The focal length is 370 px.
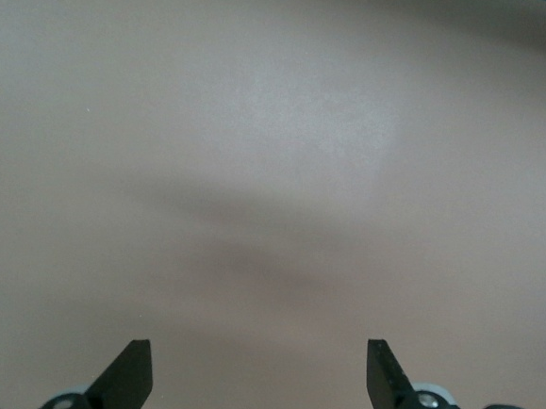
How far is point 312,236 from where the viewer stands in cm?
48.5

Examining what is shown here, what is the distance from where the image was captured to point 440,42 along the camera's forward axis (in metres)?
0.446

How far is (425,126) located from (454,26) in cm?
12.4

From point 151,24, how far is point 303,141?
23.7 cm

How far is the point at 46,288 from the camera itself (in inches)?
20.01

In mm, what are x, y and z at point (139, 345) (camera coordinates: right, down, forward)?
(-52, 55, 142)

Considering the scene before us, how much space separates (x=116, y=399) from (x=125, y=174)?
40.3 centimetres

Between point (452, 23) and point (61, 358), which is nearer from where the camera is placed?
point (452, 23)

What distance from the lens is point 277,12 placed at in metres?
0.448

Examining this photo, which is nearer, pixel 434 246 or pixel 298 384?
pixel 434 246

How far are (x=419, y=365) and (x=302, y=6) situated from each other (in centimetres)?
50.4

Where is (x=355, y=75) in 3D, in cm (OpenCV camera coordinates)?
(10.4, -16.1, 45.5)

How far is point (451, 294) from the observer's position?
49.0 cm

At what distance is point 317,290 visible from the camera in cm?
49.5

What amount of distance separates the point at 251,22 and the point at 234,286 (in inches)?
13.39

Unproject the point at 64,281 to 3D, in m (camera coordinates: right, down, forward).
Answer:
(-0.287, 0.106, 0.506)

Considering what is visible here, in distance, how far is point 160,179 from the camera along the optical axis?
0.482 meters

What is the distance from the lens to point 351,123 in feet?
1.520

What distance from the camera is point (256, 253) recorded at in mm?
491

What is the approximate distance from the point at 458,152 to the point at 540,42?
0.162 m

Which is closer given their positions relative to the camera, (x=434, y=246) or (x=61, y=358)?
(x=434, y=246)
